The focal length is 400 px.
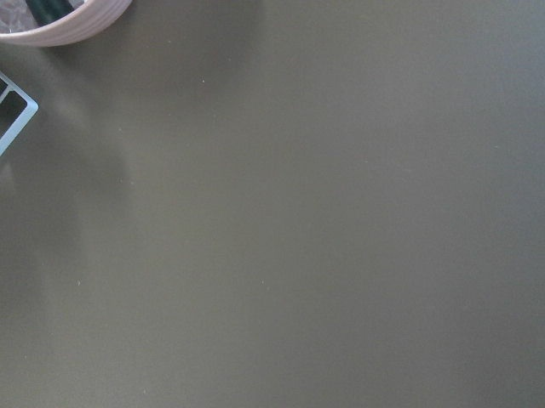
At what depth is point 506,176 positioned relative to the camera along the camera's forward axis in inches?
13.84

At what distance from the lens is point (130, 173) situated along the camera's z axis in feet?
1.24

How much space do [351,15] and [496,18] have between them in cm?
12.7

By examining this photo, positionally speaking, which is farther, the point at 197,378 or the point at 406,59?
the point at 197,378

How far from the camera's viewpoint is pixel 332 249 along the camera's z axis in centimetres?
36.5

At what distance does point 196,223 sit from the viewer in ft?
1.23

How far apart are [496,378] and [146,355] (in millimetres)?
326

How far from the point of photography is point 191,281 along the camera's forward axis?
377 millimetres

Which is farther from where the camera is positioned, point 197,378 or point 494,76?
point 197,378

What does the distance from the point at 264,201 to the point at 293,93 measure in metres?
0.10

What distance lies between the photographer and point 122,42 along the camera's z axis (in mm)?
374

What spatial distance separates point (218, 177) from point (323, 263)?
0.13 meters

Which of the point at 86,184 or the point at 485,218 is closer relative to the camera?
the point at 485,218

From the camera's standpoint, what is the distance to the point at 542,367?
355 mm

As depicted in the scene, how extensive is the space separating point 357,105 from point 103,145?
0.792 ft

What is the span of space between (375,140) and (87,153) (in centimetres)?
27.2

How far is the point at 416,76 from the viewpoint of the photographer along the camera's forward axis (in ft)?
1.16

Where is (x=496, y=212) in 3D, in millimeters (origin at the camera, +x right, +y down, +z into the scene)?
(199, 5, 353)

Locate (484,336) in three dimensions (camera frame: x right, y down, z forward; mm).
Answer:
(191, 118, 358)

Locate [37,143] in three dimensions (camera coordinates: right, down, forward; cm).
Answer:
(-22.8, -6.1, 38.4)

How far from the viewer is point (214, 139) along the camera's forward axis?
0.37 meters
